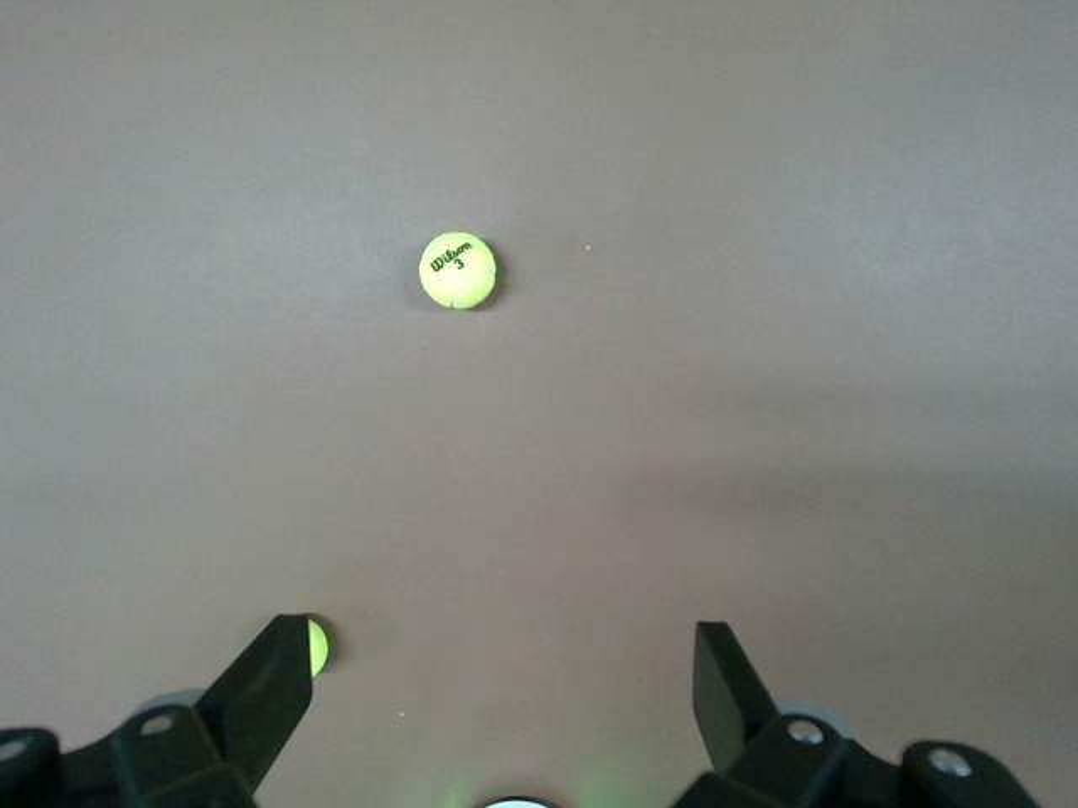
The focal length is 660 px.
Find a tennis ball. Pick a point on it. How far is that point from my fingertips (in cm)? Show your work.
Where the fingertips would meet: pixel (503, 657), depth: about 16.4 cm
Tennis ball: pixel (458, 268), depth: about 57.1 cm
Forward = object depth - fingertip depth = 57.1 - 16.4 = 40.7 cm
Right of the fingertips: about -6.4 cm
Down from the fingertips: about -18.7 cm
Total distance = sqrt(forward^2 + right^2 + down^2) = sqrt(40.7^2 + (-6.4)^2 + (-18.7)^2) = 45.2 cm
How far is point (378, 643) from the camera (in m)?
0.693
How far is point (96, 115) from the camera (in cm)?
61.7
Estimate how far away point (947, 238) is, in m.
0.610
